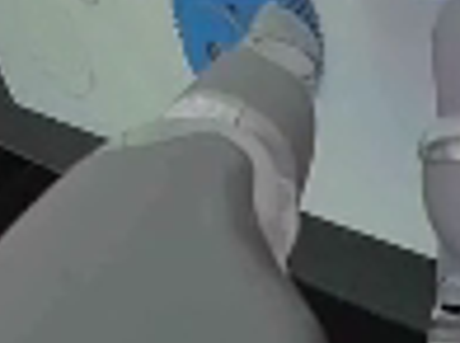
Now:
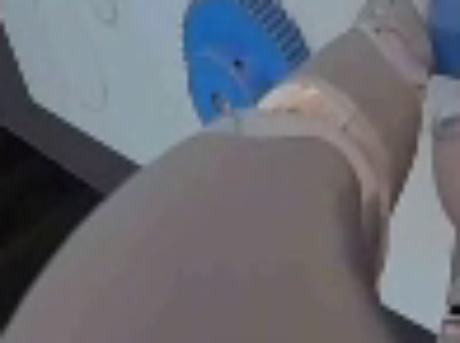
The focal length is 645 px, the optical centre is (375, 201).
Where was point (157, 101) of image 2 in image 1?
[146, 70]
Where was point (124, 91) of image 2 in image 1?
[111, 69]
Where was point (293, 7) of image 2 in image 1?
out of view
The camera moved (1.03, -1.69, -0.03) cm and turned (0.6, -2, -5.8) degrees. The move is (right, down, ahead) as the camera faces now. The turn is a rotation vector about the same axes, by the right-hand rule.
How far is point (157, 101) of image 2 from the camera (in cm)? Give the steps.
Match in image 1: (146, 70)
Lens distortion: too large to triangulate
Depth by eye ≈ 27.7 cm
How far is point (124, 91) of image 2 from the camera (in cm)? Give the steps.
Match in image 1: (111, 69)
Lens distortion: too large to triangulate
Depth by eye ≈ 29.0 cm
